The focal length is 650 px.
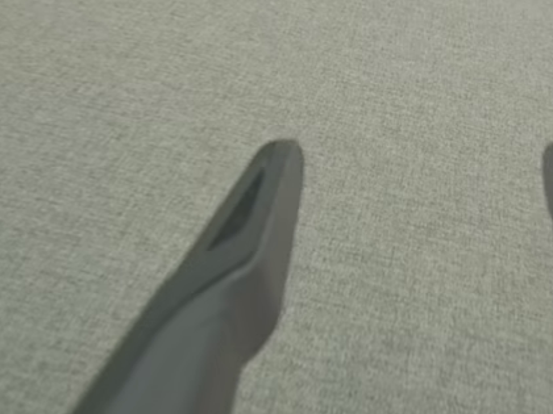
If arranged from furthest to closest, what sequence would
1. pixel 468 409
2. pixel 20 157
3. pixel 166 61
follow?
pixel 166 61, pixel 20 157, pixel 468 409

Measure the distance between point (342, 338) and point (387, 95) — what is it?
12.2 centimetres

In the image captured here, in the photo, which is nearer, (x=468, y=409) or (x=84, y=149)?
(x=468, y=409)

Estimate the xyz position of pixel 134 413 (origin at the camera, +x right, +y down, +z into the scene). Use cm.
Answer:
(-1.3, 1.9, 7.0)

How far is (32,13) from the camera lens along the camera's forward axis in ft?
1.013

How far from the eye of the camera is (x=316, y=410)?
17.4 cm

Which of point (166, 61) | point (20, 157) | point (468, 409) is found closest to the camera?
point (468, 409)

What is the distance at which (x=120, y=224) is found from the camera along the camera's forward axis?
217mm

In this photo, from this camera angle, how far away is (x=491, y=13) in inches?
13.64

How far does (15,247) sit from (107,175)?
3.6 cm

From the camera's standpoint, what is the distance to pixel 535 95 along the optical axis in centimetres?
27.8

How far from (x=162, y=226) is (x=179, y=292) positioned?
5.37 inches

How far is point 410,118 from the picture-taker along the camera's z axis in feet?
0.850

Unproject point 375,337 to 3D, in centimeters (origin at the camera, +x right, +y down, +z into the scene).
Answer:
(2.9, 3.7, 18.8)

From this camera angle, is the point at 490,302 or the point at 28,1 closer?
the point at 490,302

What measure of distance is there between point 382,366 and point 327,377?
0.050ft

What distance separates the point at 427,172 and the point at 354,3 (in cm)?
14.3

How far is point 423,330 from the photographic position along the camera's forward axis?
190mm

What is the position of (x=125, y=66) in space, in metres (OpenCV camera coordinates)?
(-0.059, -0.059, 0.280)

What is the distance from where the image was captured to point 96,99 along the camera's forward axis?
26.2 centimetres

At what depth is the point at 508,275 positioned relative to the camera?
0.203 meters

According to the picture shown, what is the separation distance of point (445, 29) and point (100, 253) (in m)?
0.207

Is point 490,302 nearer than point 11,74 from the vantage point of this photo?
Yes
